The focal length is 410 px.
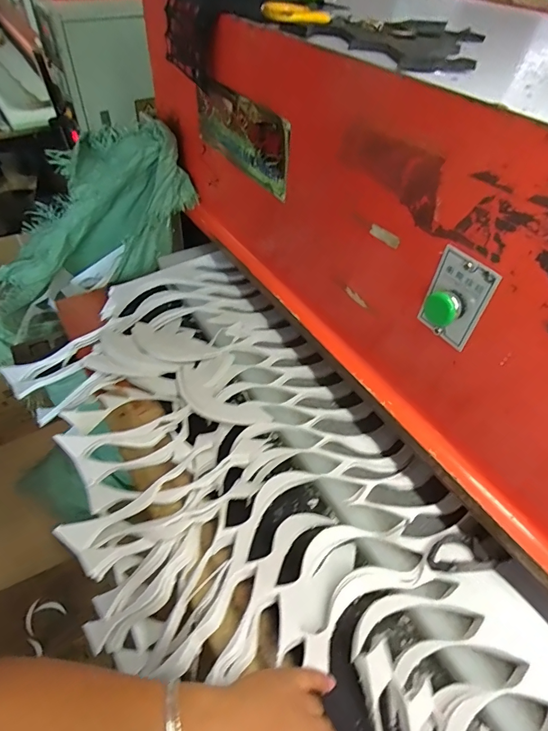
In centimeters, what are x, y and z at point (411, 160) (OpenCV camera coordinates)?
(13.0, -19.4, 40.0)

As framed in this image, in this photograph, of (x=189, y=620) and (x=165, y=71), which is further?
(x=165, y=71)

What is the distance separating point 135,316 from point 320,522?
483 mm

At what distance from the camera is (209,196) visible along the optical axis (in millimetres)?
817

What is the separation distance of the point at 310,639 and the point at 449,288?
0.38 metres

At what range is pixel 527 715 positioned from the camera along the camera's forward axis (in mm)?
402

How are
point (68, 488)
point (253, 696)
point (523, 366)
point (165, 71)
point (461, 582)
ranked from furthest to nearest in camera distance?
point (68, 488) → point (165, 71) → point (523, 366) → point (461, 582) → point (253, 696)

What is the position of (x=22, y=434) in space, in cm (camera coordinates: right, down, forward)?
(-96.9, 26.7, 155.8)

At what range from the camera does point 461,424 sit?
2.182 ft

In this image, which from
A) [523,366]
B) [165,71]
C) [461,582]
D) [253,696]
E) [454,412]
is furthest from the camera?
[165,71]

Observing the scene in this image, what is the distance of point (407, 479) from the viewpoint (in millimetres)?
560

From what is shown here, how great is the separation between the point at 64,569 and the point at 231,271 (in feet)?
3.43

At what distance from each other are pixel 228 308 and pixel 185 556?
0.45m

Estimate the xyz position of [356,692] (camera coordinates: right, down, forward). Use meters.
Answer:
(0.082, 0.327, 0.415)

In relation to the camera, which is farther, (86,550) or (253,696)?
(86,550)

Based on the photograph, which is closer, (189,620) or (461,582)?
(189,620)

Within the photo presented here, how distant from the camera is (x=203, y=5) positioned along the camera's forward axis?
60.1cm

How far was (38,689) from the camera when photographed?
300 mm

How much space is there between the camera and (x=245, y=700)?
12.86 inches

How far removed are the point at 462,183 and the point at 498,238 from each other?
0.06 metres

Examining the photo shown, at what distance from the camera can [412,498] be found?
1.793 feet

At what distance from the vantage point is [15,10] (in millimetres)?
1354

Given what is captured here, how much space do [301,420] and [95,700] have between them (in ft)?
1.30
